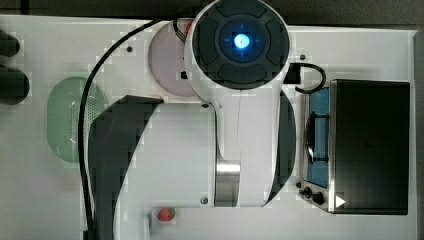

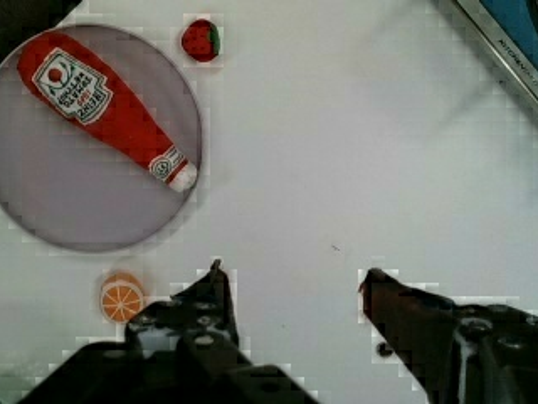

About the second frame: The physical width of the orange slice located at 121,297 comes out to 1.5 inches.
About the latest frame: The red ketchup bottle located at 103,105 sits 17.7 inches from the camera.
